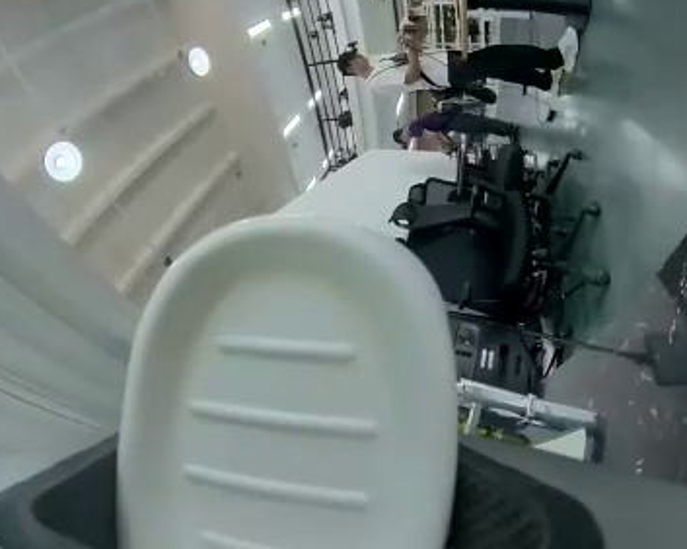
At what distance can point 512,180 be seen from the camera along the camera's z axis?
1.633 metres

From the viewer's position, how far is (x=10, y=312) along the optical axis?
946 millimetres

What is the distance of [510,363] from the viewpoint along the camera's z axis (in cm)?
152.7

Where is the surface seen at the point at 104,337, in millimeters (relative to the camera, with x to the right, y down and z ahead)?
(-1617, 425, 1562)

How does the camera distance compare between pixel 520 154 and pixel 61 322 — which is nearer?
pixel 61 322

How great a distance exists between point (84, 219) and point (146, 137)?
6.424 feet

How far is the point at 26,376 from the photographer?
3.372 ft

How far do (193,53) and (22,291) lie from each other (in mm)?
5174

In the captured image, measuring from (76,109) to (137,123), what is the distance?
3.894ft

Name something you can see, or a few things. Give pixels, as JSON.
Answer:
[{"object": "soap dish", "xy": [292, 444]}]

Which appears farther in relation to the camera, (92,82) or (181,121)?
(181,121)

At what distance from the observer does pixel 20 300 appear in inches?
39.33

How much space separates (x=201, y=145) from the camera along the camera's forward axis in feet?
18.618

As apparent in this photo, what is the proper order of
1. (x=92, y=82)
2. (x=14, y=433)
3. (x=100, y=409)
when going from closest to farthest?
(x=14, y=433) < (x=100, y=409) < (x=92, y=82)

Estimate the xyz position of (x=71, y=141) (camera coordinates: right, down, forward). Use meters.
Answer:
(-4.003, -2.188, 3.110)

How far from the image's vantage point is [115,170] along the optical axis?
402.6cm

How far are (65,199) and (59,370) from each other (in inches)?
145.37

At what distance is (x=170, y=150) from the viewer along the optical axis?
500.5cm
